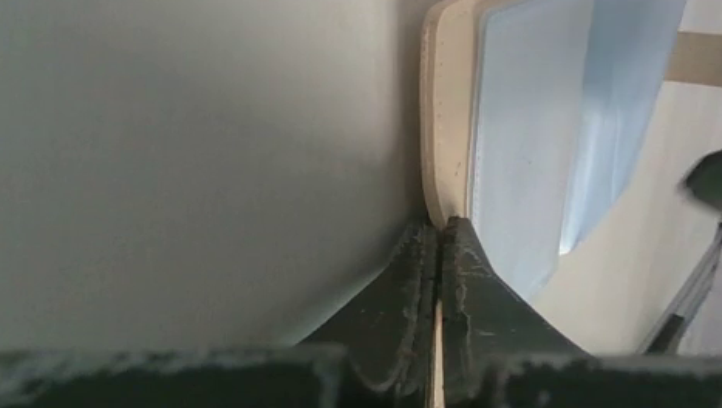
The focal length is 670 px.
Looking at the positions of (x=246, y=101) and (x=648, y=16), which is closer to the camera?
(x=246, y=101)

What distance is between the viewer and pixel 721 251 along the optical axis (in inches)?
26.72

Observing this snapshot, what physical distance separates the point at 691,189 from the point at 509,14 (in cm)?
7.8

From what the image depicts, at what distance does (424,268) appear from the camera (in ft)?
0.378

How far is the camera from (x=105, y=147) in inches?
3.39

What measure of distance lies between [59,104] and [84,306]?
1.07 inches

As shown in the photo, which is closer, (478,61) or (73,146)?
(73,146)

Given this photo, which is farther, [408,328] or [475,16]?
[475,16]

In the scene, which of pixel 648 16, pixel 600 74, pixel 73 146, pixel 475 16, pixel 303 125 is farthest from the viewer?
pixel 648 16

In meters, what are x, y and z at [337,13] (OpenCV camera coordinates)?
(-0.004, -0.032, 0.110)

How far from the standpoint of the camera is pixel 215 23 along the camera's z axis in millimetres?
92

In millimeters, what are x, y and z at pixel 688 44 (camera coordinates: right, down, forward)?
(129, -63, 244)

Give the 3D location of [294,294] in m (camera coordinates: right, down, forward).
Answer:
(-0.012, 0.016, 0.125)

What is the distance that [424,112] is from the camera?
132 mm

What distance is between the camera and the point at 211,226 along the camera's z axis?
10.4 centimetres

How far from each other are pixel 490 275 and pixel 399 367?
0.123 feet

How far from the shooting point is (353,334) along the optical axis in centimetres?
8.6

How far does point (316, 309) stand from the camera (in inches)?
5.20

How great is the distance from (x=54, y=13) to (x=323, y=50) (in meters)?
0.044

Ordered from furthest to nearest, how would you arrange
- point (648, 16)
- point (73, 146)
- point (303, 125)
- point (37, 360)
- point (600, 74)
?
point (648, 16)
point (600, 74)
point (303, 125)
point (73, 146)
point (37, 360)

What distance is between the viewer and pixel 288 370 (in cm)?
3.5

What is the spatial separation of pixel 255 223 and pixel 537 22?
8.8 cm
